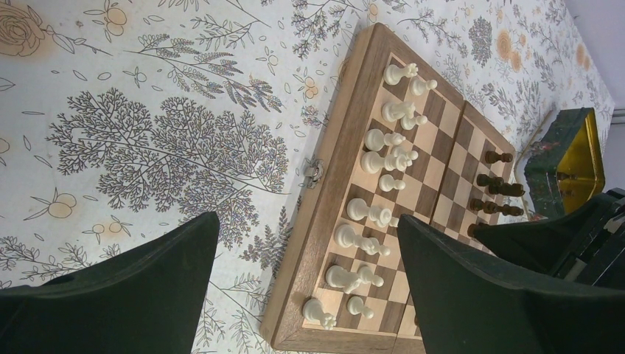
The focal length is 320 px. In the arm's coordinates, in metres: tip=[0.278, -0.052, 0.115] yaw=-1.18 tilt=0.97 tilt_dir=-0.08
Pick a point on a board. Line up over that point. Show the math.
Board: pixel (387, 333)
Going straight down, the gripper lands at: (231, 199)
Gap right in the image ~ 0.151 m
Gap up in the image ~ -0.141 m
Image right, in the arm's axes = (cos(yaw), sin(yaw)) = (cos(-1.18), sin(-1.18)) = (0.381, -0.925)
Image up, in the arm's axes = (-sin(yaw), cos(yaw)) = (0.925, 0.381)
Move = gap right * image right + gap up * image up = 0.151 * (0.381, -0.925) + (-0.141) * (0.925, 0.381) = (-0.073, -0.193) m
New position = tip + move = (0.278, -0.052) + (-0.073, -0.193) = (0.205, -0.245) m
Distance to move = sqrt((-0.073)**2 + (-0.193)**2) = 0.206 m
Lined up before moving (within 0.02 m)? 0.206 >= 0.02, so no
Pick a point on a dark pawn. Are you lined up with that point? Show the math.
Dark pawn: pixel (491, 156)
Going straight down, the gripper lands at: (231, 199)
Gap right in the image ~ 0.316 m
Gap up in the image ~ 0.038 m
Image right, in the arm's axes = (cos(yaw), sin(yaw)) = (cos(-1.18), sin(-1.18)) = (0.381, -0.925)
Image up, in the arm's axes = (-sin(yaw), cos(yaw)) = (0.925, 0.381)
Move = gap right * image right + gap up * image up = 0.316 * (0.381, -0.925) + 0.038 * (0.925, 0.381) = (0.156, -0.278) m
New position = tip + move = (0.278, -0.052) + (0.156, -0.278) = (0.434, -0.330) m
Distance to move = sqrt(0.156**2 + (-0.278)**2) = 0.319 m
Lined up (within 0.02 m)? 0.319 >= 0.02, so no
